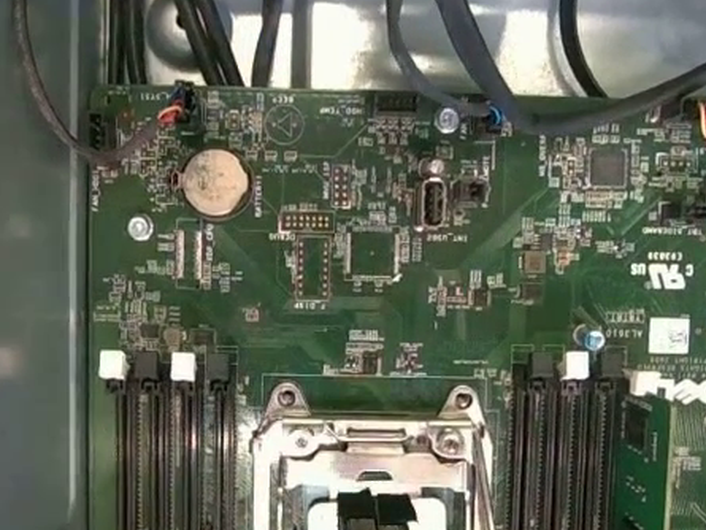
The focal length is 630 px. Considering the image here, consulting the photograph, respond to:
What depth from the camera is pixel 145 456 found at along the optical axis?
0.647 ft

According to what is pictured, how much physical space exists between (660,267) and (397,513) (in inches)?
4.82

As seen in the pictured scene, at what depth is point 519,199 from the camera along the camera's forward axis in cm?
20.3

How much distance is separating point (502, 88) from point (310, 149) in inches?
2.51

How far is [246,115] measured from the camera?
0.20 meters

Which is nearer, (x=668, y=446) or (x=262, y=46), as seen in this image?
(x=668, y=446)

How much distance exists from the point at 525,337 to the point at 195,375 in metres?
0.10

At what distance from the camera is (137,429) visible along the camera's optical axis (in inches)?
7.70

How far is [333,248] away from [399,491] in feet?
0.26

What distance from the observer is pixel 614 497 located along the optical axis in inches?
7.88

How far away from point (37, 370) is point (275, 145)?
3.77 inches

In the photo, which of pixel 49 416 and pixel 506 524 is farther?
pixel 506 524

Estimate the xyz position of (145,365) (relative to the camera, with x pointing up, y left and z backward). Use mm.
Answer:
(-29, 60, -180)

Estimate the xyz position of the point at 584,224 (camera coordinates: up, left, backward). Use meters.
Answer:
(0.013, -0.075, -0.204)

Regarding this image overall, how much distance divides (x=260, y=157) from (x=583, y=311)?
0.12 m

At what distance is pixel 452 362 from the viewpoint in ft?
0.67

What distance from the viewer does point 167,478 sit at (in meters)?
0.20

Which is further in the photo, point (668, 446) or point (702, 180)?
point (702, 180)

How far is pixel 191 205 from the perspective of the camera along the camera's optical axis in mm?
192

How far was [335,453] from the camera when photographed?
195 mm

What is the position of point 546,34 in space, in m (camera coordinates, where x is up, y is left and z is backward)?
(0.078, -0.065, -0.215)
